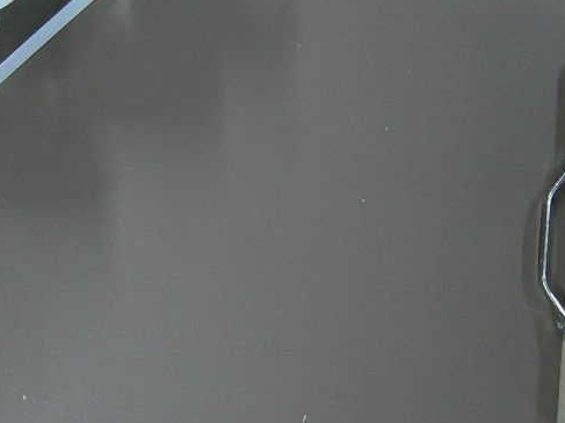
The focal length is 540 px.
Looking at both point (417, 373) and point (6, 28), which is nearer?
point (417, 373)

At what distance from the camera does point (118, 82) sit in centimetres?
36.2

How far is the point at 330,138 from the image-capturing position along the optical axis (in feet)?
1.16

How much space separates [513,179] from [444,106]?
0.06 meters

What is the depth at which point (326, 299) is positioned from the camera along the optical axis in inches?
13.67

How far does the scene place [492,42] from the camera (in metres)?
0.35

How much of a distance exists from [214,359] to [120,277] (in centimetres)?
8.3

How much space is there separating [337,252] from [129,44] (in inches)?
7.74

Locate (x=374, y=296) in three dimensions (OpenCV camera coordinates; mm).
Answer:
(58, 54, 346)

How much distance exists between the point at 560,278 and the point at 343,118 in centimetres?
16.7

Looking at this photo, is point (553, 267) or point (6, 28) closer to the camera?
point (553, 267)

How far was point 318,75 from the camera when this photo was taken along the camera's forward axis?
0.36 meters

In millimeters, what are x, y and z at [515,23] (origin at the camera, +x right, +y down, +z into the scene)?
(147, -119, 353)

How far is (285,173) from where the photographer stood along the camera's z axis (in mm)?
354

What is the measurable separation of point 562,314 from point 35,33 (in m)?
0.38

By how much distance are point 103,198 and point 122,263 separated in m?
0.05

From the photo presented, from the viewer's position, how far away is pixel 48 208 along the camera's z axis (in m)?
0.36

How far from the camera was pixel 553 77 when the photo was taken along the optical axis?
350 mm

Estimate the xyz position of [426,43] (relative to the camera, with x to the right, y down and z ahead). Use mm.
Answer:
(92, -108, 354)

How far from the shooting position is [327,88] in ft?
1.17

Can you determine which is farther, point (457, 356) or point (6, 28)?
point (6, 28)
